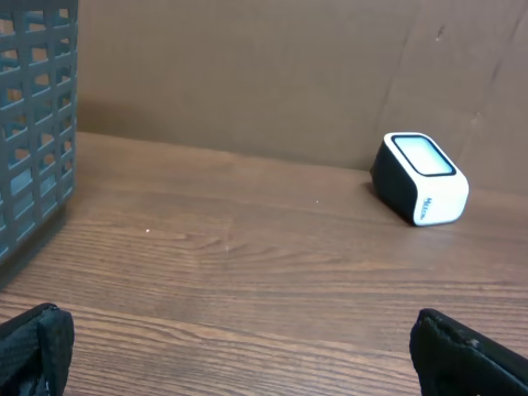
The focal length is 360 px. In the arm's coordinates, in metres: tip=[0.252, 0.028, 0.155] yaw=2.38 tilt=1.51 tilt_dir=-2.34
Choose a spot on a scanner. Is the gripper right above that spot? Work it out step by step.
Scanner: pixel (419, 179)
Going straight down, the gripper lands: below the picture
Error right in the picture ≈ 0.249 m
Error up in the picture ≈ 0.342 m
Picture right, in the arm's axes = (cos(yaw), sin(yaw)) = (cos(2.38), sin(2.38)) = (-0.724, 0.690)
Picture up, in the arm's axes = (-sin(yaw), cos(yaw)) = (-0.690, -0.724)
Move = error right * picture right + error up * picture up = 0.249 * (-0.724, 0.690) + 0.342 * (-0.690, -0.724) = (-0.416, -0.076) m
Target = tip + move = (0.252, 0.028) + (-0.416, -0.076) = (-0.164, -0.048) m
Length of the move = sqrt((-0.416)^2 + (-0.076)^2) = 0.423 m
Lined up (within 0.02 m)? 0.423 >= 0.02, so no
